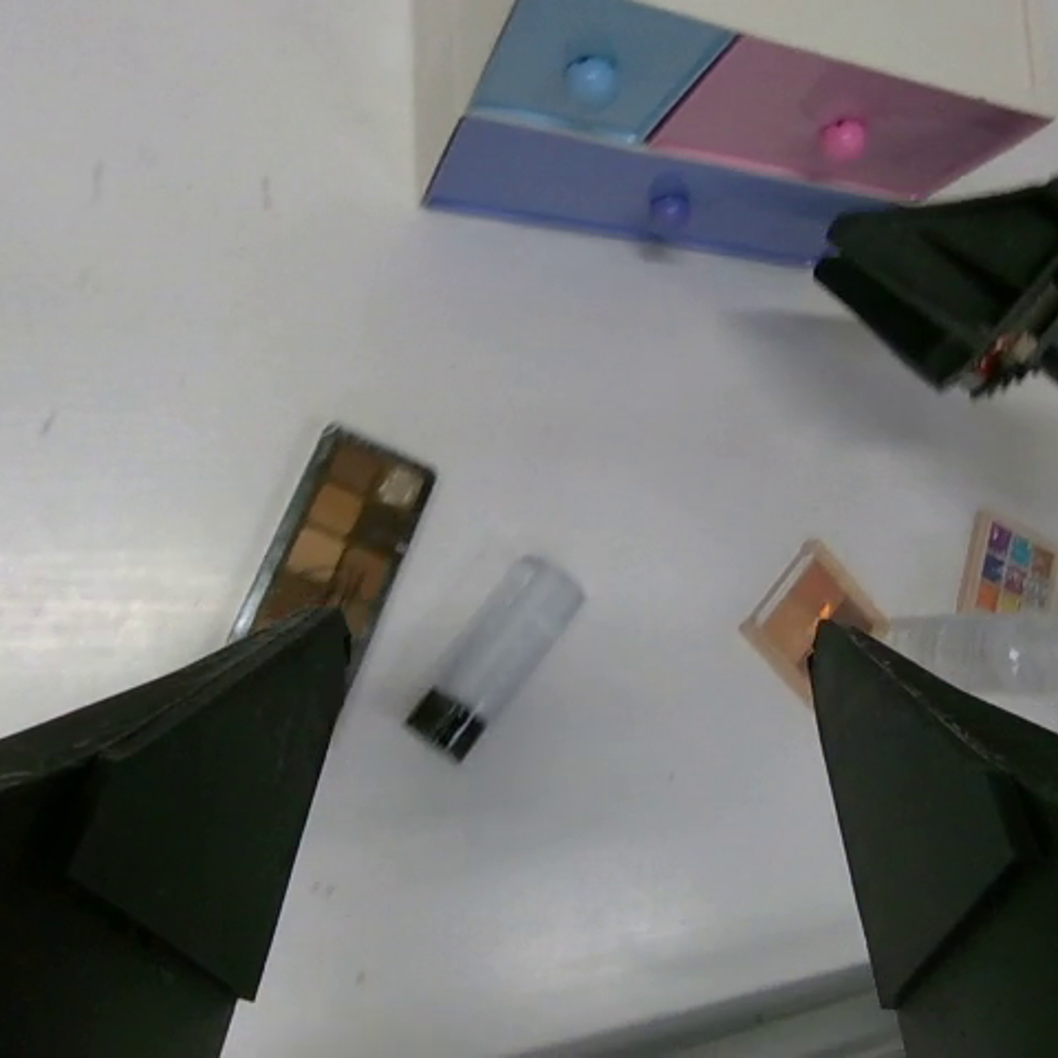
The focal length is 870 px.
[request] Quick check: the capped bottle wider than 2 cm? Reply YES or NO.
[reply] YES
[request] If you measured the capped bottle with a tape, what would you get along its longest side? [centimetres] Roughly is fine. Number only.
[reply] 9
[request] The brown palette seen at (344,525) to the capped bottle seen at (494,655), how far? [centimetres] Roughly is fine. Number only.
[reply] 8
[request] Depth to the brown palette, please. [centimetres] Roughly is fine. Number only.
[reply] 37
